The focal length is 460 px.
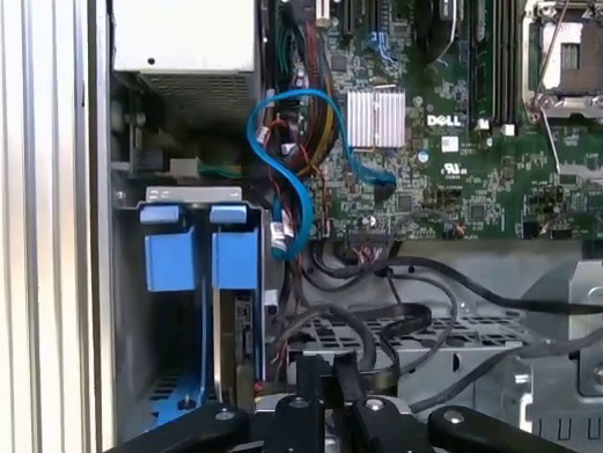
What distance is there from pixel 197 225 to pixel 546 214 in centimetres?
28.6

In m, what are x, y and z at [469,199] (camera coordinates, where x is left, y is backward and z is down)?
(-0.132, -0.364, -0.021)

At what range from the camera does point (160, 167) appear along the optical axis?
8.92 inches

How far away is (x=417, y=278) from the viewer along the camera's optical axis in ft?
1.218

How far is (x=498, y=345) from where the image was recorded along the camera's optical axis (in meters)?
0.288

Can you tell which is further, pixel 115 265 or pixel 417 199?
pixel 417 199

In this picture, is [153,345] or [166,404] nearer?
[166,404]

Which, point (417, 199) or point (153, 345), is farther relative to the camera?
point (417, 199)

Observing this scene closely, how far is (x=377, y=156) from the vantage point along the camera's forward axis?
1.167 ft

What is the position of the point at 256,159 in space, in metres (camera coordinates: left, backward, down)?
(0.030, -0.300, -0.044)

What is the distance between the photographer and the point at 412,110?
357 millimetres

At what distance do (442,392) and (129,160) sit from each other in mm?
221

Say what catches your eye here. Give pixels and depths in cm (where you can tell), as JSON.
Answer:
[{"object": "grey power-supply box", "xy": [185, 20], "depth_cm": 20.0}, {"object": "motherboard", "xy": [427, 147], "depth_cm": 35.9}, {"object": "disk", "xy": [228, 338], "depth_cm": 21.9}, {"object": "blue cable", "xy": [303, 201]}]

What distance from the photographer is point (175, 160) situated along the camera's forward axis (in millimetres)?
262

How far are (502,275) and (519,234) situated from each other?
0.036m

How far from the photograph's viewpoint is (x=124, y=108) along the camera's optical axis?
220 mm

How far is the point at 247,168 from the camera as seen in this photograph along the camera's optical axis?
29.5 centimetres

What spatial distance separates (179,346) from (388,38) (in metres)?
0.283
